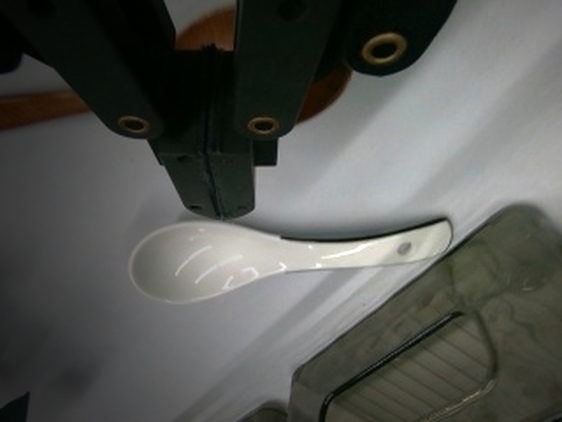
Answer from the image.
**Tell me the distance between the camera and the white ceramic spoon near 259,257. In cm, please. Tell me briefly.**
Around 16.5 centimeters.

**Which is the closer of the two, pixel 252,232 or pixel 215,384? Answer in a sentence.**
It looks like pixel 252,232 is nearer.

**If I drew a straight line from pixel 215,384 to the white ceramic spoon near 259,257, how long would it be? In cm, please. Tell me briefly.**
Somewhere around 11.4 centimeters.

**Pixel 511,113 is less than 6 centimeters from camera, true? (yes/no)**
No.

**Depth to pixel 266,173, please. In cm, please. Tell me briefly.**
About 15.8 centimeters.

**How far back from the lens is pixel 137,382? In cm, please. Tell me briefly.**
Around 24.2 centimeters.

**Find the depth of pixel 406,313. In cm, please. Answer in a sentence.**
I'd estimate 16.5 centimeters.

